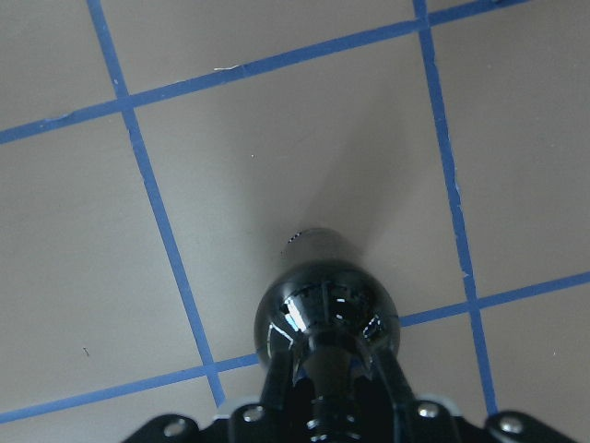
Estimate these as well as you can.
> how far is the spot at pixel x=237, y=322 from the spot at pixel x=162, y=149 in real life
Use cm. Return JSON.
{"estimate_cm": 16.0}
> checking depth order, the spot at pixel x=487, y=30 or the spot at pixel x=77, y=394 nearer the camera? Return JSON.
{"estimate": "spot at pixel x=487, y=30"}
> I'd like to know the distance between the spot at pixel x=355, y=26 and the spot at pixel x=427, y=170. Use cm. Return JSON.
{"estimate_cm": 12.7}
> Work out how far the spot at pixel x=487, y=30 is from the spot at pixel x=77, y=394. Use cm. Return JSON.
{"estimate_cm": 46.8}
